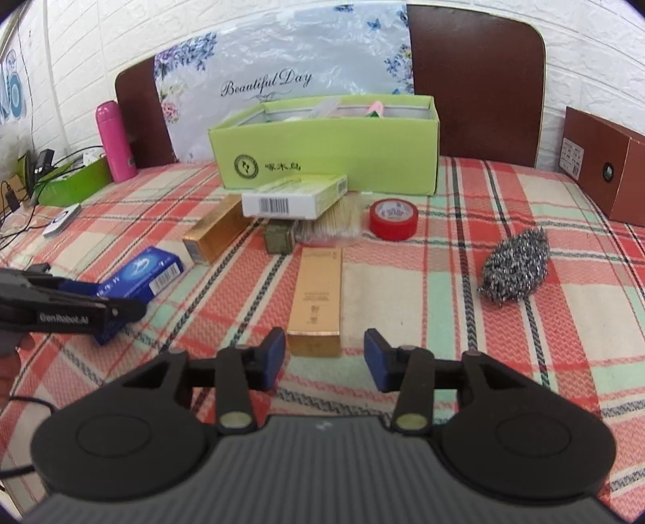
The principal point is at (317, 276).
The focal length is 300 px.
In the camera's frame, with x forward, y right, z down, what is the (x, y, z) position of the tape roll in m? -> (0.266, 0.064, -0.039)
